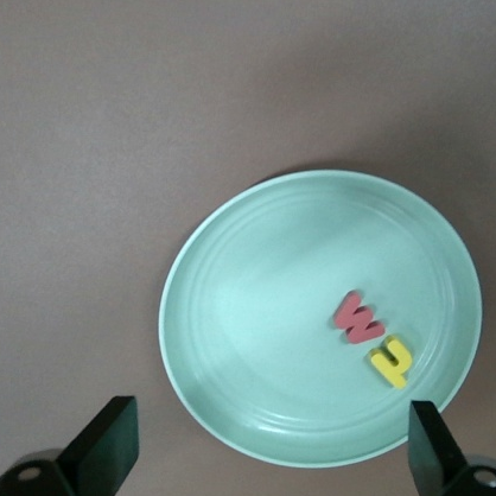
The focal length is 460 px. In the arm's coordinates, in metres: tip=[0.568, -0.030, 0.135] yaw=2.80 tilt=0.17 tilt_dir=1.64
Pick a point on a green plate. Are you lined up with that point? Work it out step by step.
Green plate: pixel (261, 366)
Spot straight below the gripper: (273, 295)
Offset right in the image: about -0.009 m
Offset up in the image: about -0.051 m
Image right, in the arm's axes = (cos(yaw), sin(yaw)) = (cos(2.80), sin(2.80)) = (-0.942, 0.335)
Image up, in the arm's axes = (-sin(yaw), cos(yaw)) = (-0.335, -0.942)
Move = offset right * image right + offset up * image up = -0.009 * (-0.942, 0.335) + (-0.051) * (-0.335, -0.942) = (0.026, 0.045) m
Goal = tip + move = (0.568, -0.030) + (0.026, 0.045) = (0.594, 0.015) m
Distance to move = sqrt(0.026^2 + 0.045^2) = 0.052 m
Lined up (within 0.02 m)? 0.052 >= 0.02, so no
